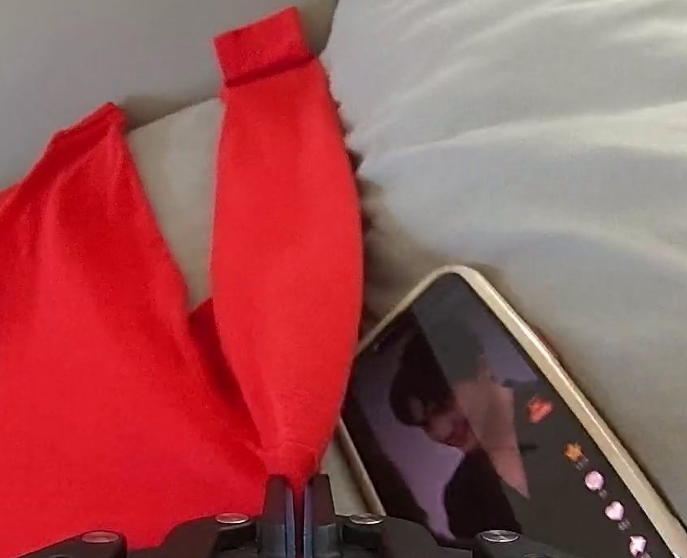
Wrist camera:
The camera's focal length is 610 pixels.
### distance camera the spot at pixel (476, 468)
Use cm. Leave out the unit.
18.2

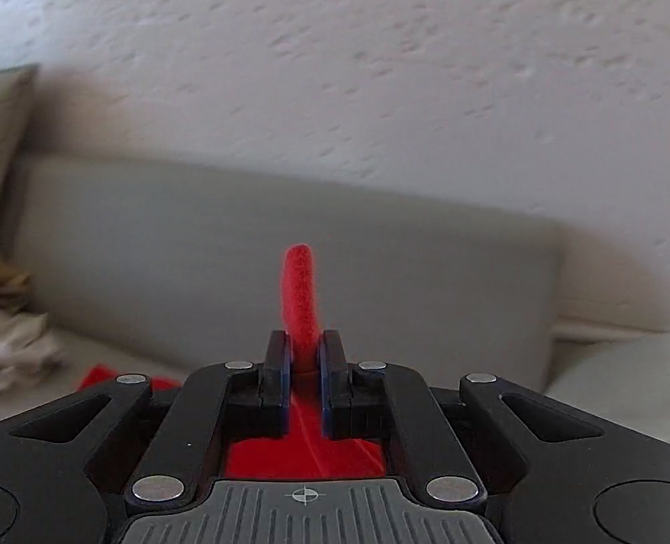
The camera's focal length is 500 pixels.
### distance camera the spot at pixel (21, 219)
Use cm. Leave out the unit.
74.6

